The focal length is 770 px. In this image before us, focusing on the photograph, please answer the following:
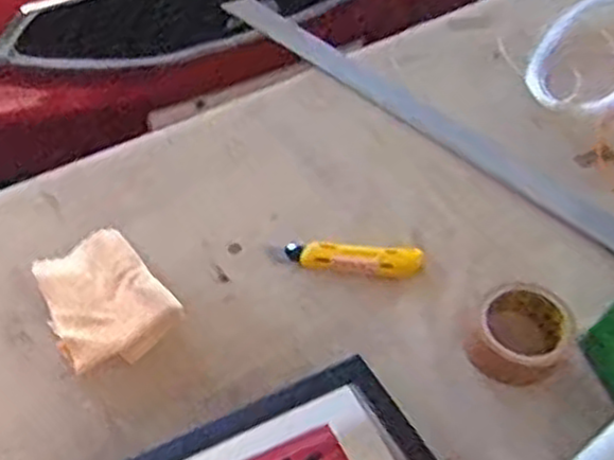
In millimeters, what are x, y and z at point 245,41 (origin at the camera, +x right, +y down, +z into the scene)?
(-104, -296, 1274)

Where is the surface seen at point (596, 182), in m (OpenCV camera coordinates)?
(0.328, -0.050, 0.994)

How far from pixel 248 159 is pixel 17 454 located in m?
0.450

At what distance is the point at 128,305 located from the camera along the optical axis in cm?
82.0

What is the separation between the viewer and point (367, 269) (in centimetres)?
89.3

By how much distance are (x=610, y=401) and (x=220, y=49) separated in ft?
2.593

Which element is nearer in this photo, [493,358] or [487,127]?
[493,358]

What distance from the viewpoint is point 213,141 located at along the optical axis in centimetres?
99.2

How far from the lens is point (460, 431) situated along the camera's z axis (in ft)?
2.629

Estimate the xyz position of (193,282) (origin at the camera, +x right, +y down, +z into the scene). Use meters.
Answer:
(-0.130, 0.060, 0.873)

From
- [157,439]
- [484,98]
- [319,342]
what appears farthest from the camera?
[484,98]

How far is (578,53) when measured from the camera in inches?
42.28

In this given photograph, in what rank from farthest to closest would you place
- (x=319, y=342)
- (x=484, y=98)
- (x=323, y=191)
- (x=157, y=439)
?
1. (x=484, y=98)
2. (x=323, y=191)
3. (x=319, y=342)
4. (x=157, y=439)

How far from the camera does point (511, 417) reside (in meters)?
0.814

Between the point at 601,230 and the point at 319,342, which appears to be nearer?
the point at 319,342

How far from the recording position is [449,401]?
0.820 metres

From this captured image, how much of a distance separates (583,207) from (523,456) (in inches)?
12.64

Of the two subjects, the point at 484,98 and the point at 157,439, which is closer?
the point at 157,439

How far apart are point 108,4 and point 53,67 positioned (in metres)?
0.132

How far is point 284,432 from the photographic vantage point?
0.775 meters

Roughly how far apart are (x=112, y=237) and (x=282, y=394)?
0.865ft

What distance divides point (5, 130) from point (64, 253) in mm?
541

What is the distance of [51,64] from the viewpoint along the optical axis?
1232 millimetres
